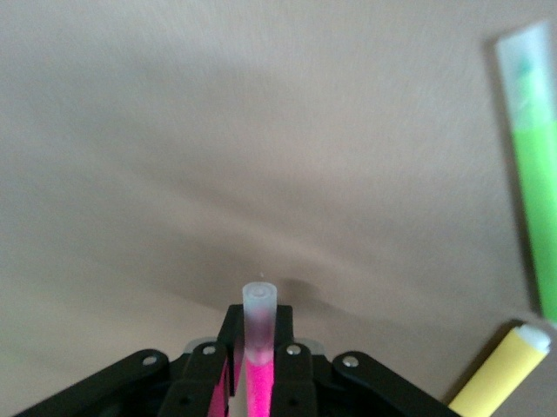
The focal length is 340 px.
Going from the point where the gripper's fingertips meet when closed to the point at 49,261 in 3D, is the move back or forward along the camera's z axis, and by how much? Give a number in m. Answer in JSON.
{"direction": "forward", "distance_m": 0.027}

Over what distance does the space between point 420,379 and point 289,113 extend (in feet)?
0.51

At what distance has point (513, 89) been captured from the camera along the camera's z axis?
12.9 centimetres

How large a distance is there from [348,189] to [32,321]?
20.8cm

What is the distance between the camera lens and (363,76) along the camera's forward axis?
13.8 centimetres

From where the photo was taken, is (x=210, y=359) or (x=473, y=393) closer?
(x=210, y=359)

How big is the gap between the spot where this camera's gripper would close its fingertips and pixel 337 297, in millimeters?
44

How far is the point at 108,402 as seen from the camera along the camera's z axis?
3.65 inches

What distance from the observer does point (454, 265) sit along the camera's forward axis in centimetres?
15.7

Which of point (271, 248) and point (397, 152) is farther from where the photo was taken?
point (271, 248)

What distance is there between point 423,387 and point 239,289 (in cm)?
11.3

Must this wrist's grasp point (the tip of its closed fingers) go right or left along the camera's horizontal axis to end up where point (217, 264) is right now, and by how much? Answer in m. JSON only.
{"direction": "left", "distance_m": 0.023}

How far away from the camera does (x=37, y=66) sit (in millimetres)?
157

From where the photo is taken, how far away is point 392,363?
0.588ft

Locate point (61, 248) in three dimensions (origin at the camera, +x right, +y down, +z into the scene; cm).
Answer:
(-12.3, 2.0, 18.7)

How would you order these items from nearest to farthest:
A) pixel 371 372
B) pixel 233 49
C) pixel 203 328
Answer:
pixel 371 372 → pixel 233 49 → pixel 203 328

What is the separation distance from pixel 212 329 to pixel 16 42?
6.71 inches

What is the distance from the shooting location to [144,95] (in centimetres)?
15.4

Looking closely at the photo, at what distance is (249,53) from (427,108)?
0.08m

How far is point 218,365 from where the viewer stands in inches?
4.31

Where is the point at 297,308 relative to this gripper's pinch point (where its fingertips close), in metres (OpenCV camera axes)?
(0.019, -0.011, 0.013)

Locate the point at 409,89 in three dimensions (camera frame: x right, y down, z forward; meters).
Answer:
(0.053, -0.050, 0.137)

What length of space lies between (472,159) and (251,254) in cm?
10.9

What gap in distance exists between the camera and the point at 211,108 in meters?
0.15

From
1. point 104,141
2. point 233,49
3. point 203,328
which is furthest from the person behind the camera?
point 203,328

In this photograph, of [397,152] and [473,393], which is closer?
[397,152]

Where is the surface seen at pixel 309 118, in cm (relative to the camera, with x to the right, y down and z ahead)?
(1.2, -4.1, 14.7)
